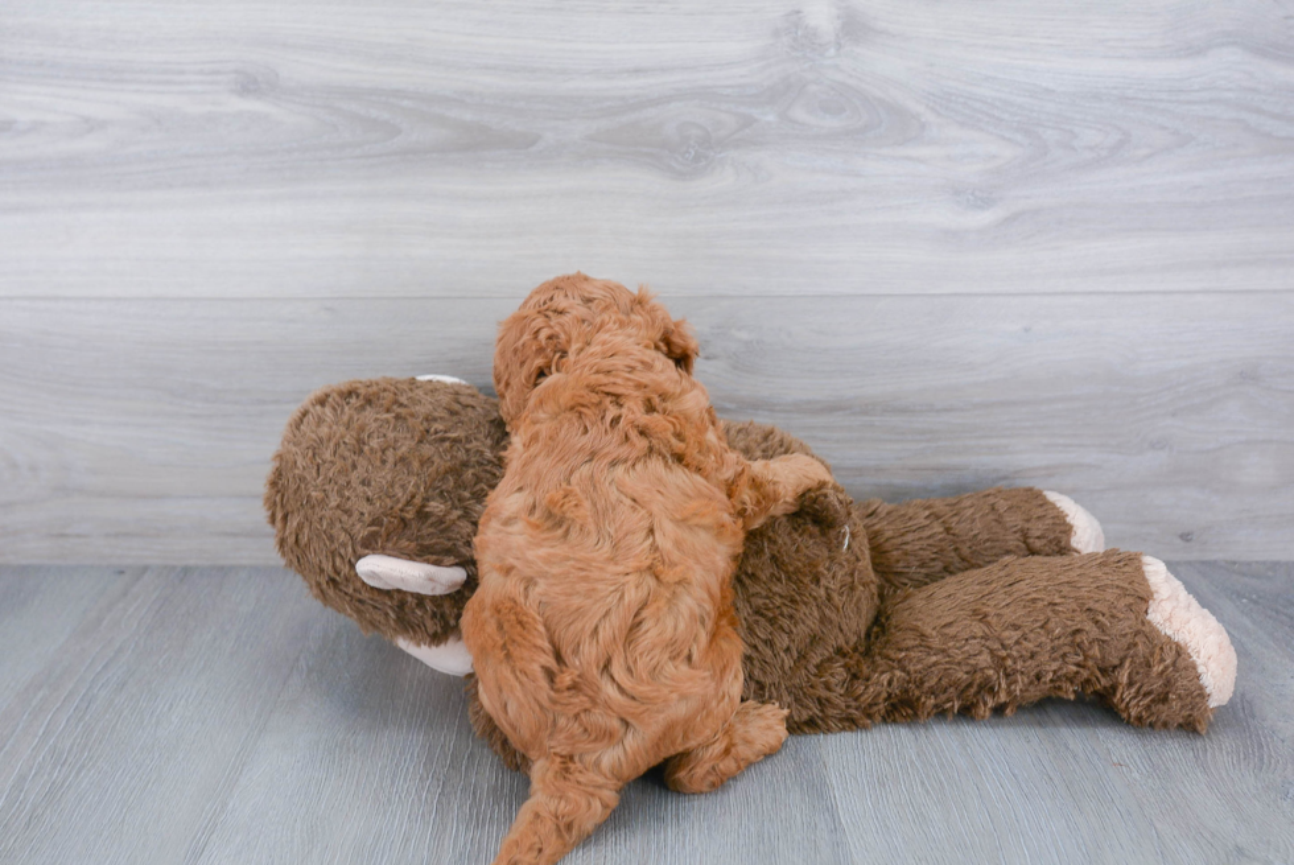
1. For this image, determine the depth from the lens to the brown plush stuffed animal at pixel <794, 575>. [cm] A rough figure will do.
63 centimeters
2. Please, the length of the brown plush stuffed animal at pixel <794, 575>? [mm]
530 millimeters
